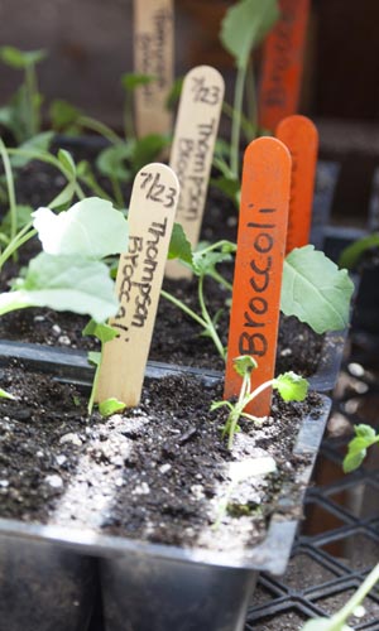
### Compute the depth of the young plant in soil @ 298,287 in camera coordinates.
(a) 317 mm
(b) 151 mm
(c) 663 mm
(c)

### At what distance from the camera does the small sprout @ 246,395 appear?
(a) 4277 mm
(b) 1201 mm
(c) 2267 mm
(d) 636 mm
(d)

### So how far away from us is the wooden stake in soil @ 259,266 in this picture?
(a) 632 mm
(b) 339 mm
(a)

### What is the depth value of pixel 212,403?
(a) 987 mm
(b) 1477 mm
(c) 659 mm
(c)

### What distance separates the serrated green leaf @ 82,230 from the camera?
(a) 335 mm
(b) 185 mm
(c) 605 mm
(c)

